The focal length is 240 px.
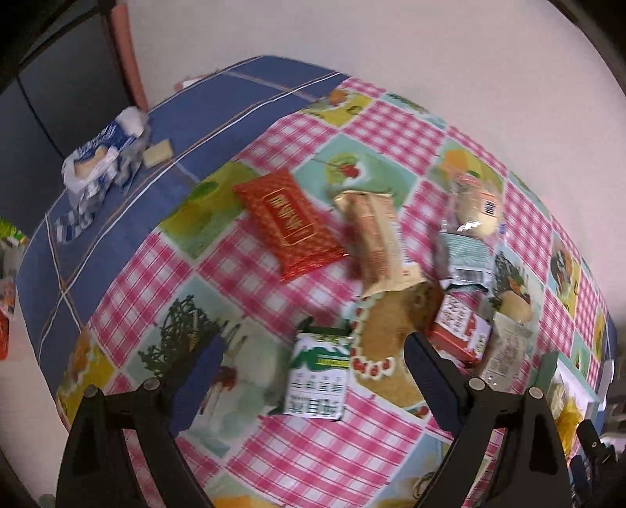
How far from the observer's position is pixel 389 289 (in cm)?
18.9

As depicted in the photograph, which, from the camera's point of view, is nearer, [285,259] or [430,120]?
[285,259]

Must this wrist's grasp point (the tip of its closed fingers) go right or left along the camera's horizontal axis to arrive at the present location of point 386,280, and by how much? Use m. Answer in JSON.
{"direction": "right", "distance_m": 0.056}

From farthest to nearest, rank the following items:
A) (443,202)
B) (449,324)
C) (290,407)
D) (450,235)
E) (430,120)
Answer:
(430,120) > (443,202) > (450,235) > (449,324) > (290,407)

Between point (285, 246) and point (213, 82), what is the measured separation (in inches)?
15.88

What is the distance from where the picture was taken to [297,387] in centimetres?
14.9

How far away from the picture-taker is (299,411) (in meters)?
0.144

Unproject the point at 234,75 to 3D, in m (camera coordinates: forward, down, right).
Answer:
(0.343, -0.382, -0.152)

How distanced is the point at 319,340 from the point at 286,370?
0.042 m

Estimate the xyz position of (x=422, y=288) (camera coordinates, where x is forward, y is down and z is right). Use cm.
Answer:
(21.2, 2.0, 10.5)

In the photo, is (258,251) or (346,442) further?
(258,251)

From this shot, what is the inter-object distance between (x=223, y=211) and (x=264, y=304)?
10.4cm

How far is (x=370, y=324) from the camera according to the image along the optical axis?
195 millimetres

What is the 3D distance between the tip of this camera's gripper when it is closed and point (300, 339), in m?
0.035

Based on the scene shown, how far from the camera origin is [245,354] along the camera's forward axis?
0.583 ft

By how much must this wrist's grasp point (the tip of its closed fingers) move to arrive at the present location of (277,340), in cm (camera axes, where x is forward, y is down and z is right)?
(5.4, 2.3, -2.7)

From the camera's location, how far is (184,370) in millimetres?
73

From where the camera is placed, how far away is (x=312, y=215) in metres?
0.214

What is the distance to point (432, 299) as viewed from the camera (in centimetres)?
20.9

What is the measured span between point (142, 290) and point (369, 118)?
1.199 feet

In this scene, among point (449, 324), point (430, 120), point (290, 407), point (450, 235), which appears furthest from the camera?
point (430, 120)

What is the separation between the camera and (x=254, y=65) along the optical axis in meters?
0.366

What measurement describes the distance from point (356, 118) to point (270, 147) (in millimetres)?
143

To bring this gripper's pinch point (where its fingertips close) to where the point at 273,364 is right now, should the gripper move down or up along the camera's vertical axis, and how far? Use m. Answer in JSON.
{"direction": "down", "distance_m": 0.041}

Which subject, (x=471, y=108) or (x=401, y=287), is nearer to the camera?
(x=401, y=287)

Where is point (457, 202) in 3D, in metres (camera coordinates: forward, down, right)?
(0.218, -0.071, 0.157)

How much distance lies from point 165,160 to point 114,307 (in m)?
0.191
